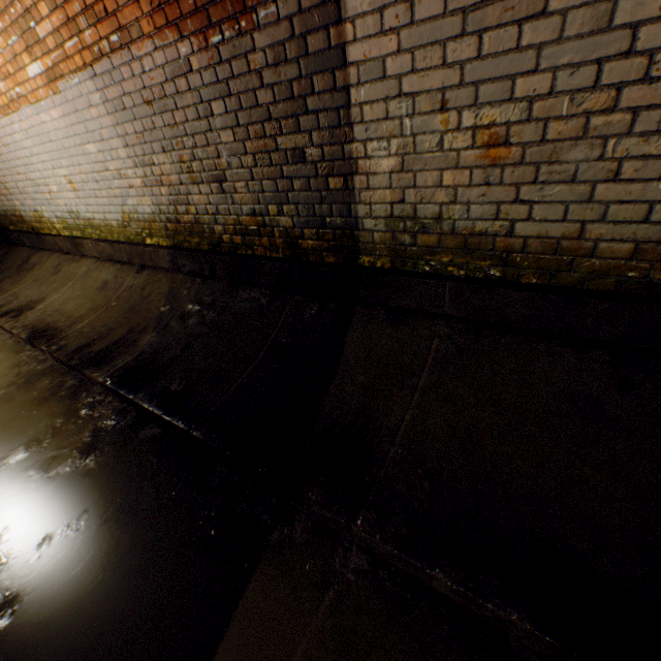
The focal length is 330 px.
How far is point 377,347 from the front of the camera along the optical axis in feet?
7.43

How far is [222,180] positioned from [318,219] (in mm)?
986

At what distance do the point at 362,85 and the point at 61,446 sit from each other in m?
3.13

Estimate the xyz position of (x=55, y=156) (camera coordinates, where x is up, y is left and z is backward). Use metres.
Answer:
(2.16, 3.42, -4.11)

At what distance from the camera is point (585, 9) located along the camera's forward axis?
1282 millimetres

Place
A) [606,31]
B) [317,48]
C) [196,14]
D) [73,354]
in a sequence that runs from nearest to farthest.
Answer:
[606,31] < [317,48] < [196,14] < [73,354]

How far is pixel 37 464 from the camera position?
2.30 meters

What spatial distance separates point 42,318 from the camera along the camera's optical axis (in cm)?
408

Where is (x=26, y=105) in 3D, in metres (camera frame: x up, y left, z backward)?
(2.59, 3.51, -3.81)

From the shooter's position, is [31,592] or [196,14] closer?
[31,592]

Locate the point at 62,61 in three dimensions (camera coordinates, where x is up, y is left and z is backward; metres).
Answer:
(2.48, 2.47, -3.04)

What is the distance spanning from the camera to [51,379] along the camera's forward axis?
125 inches

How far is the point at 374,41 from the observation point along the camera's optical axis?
1700 millimetres

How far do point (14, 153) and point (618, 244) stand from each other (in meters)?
6.93

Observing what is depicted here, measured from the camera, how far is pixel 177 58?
2381 millimetres

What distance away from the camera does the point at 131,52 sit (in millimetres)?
2566

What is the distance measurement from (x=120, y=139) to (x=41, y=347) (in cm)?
229

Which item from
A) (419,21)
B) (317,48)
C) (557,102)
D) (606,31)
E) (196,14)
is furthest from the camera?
(196,14)

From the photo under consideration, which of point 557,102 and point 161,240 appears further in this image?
point 161,240

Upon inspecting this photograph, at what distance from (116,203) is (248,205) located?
2.23 meters

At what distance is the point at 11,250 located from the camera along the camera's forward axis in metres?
6.38

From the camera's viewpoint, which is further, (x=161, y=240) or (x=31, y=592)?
(x=161, y=240)

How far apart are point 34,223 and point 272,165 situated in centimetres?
582
